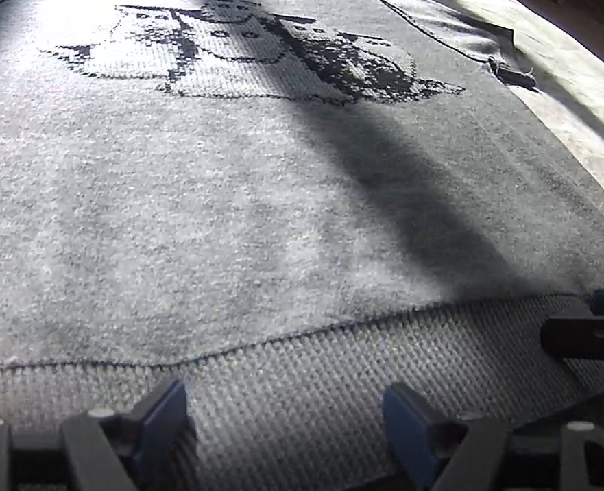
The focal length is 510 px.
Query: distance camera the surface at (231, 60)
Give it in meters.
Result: 0.320 m.
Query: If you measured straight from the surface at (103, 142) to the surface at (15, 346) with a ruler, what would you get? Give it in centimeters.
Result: 11.8 cm.
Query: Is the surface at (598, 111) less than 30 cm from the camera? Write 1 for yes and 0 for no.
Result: 0
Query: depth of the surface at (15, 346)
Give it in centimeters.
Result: 14.8 cm.
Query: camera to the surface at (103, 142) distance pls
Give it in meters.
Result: 0.232 m.
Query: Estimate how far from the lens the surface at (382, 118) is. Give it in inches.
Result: 12.5 in.
